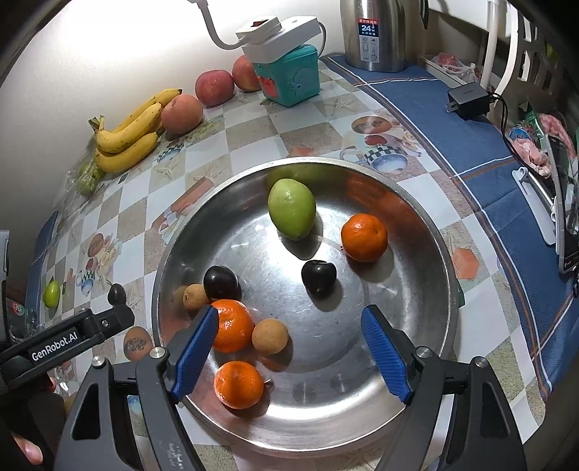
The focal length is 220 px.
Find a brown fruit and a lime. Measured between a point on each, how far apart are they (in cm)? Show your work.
Brown fruit: at (270, 336), depth ≈ 14.5 cm
Lime: at (290, 201), depth ≈ 17.0 cm
Offset across the image ≈ 9.7 cm
Depth offset = 17.0 − 14.5 = 2.5 cm
Straight-line distance = √(offset across the image² + depth offset²) = √(9.7² + 2.5²) = 10.0 cm
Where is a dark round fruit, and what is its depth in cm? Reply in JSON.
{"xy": [220, 282], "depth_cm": 16.8}
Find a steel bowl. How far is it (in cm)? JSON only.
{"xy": [326, 401], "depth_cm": 13.6}
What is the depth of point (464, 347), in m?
0.12
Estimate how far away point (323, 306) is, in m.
0.17
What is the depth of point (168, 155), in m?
0.29
